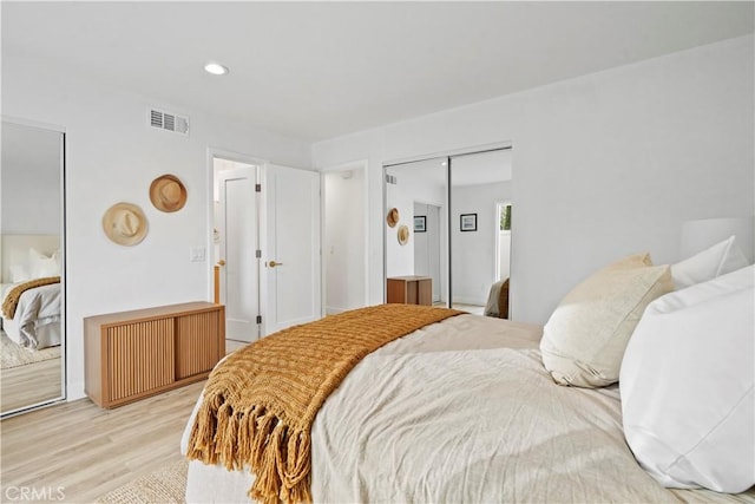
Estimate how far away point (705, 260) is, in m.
1.269
